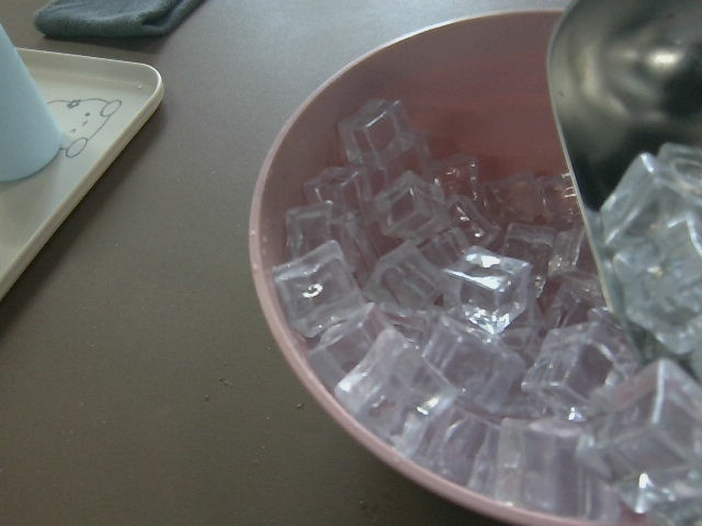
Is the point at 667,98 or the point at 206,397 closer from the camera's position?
the point at 667,98

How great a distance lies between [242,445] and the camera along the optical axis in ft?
0.726

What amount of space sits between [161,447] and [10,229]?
0.178 meters

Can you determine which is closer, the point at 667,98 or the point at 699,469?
the point at 699,469

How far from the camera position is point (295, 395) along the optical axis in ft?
0.758

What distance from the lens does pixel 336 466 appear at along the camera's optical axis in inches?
8.34

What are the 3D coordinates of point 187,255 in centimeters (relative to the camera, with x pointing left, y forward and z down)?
(9.1, 28.3, -0.6)

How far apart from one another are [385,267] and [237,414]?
94 millimetres

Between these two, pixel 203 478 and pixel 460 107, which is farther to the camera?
pixel 460 107

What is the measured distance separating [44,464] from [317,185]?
0.174 meters

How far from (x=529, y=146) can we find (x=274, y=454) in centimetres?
18.6

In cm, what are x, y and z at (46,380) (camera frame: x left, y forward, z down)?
(14.9, 24.9, 5.6)

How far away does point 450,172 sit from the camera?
0.246 m

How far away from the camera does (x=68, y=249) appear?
294 millimetres

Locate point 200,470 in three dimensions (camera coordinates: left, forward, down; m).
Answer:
(0.064, 0.217, 0.087)

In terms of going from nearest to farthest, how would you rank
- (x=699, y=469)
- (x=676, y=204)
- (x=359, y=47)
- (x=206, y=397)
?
(x=699, y=469) < (x=676, y=204) < (x=206, y=397) < (x=359, y=47)

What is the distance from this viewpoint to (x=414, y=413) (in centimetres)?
14.3

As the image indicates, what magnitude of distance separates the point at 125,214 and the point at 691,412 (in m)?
0.292

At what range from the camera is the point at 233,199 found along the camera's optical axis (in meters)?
0.302

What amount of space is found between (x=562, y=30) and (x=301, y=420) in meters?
0.182

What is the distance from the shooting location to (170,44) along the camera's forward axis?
0.402 m

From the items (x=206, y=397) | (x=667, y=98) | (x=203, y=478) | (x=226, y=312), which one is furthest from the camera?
(x=226, y=312)

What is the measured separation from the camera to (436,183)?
240mm
